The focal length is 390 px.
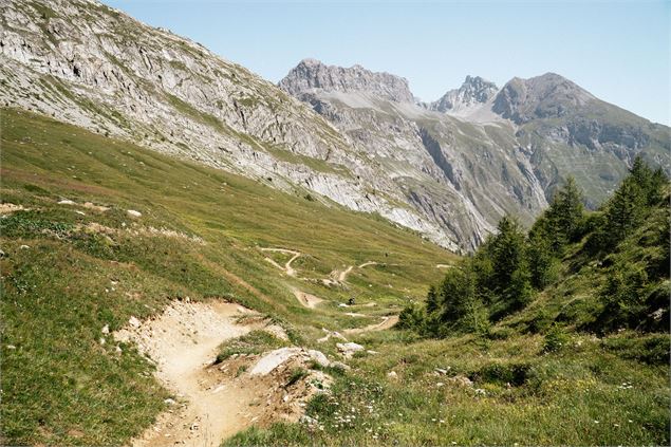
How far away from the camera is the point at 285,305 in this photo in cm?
4597

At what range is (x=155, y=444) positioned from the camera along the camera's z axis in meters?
13.4

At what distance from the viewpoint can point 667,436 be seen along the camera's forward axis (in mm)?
9000

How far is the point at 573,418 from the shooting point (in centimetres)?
1036

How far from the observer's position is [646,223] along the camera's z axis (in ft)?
112

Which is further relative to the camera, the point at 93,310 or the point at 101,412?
the point at 93,310

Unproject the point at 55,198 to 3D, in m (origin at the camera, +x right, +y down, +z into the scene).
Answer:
(-28.93, -2.62, 40.19)

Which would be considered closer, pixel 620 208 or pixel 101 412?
pixel 101 412

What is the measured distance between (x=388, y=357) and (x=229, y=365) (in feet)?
32.7

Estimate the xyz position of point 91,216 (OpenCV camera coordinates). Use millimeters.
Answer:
(-22060, -668, 35156)

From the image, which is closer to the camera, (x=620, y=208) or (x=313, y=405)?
(x=313, y=405)

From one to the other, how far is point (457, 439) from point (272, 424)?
575cm

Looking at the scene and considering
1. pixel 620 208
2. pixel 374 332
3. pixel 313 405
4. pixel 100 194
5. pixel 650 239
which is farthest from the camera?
pixel 100 194

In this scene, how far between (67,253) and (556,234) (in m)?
47.3

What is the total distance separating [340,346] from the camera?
31.1m

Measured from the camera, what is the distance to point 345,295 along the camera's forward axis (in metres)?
73.7

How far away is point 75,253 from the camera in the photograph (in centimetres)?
2606

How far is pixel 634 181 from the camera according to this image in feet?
143

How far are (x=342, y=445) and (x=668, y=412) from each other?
827 cm

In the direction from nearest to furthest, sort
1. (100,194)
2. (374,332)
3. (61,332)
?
(61,332)
(374,332)
(100,194)

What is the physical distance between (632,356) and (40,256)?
30180 millimetres

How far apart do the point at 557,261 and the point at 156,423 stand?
120 ft

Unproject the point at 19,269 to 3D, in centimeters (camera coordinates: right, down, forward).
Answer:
(-1638, 241, 2017)
